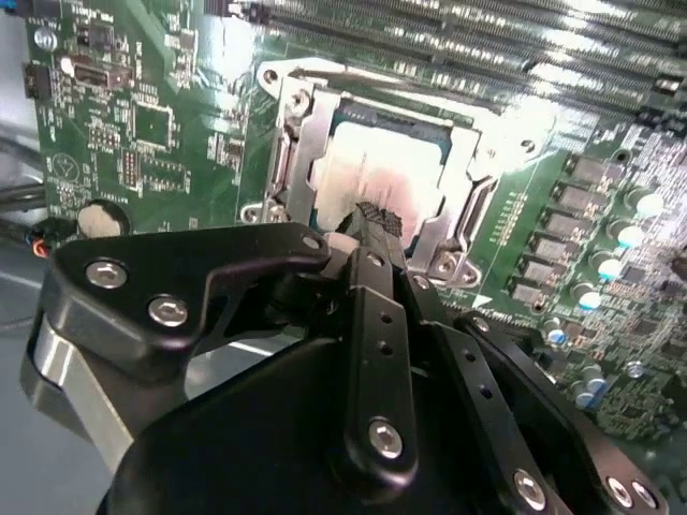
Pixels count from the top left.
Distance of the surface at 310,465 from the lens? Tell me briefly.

The camera sees the surface at 310,465 at a depth of 2.4 inches.

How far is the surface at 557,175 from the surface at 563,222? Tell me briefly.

As the crow flies, the surface at 557,175 to the surface at 563,222 is 0.7 inches.

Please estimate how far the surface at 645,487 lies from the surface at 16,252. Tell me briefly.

Between the surface at 645,487 and the surface at 16,252, the distance is 10.8 inches.

